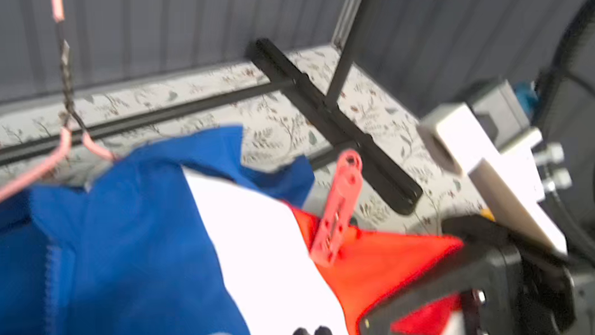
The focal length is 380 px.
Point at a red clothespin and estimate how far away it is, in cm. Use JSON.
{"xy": [345, 192], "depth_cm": 19.2}
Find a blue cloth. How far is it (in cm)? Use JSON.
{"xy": [80, 278], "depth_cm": 17.1}
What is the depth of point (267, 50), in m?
0.673
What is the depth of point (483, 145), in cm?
19.3
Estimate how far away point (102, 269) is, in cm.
17.4
